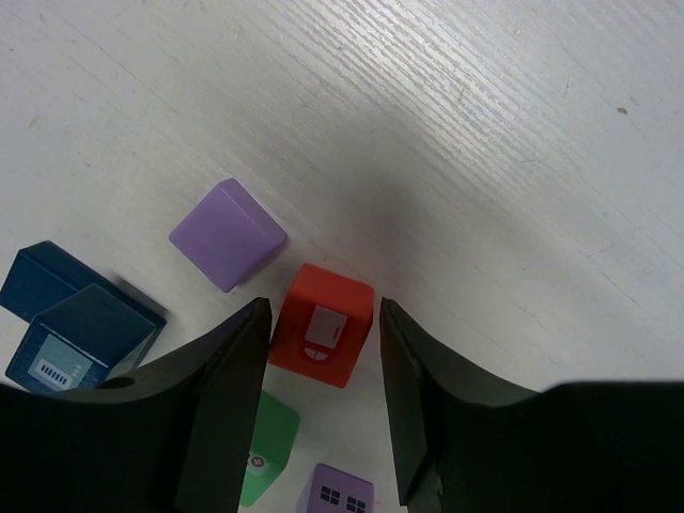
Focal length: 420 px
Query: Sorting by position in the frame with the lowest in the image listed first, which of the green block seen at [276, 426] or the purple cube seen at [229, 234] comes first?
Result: the green block
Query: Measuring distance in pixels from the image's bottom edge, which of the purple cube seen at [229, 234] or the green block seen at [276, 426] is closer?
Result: the green block
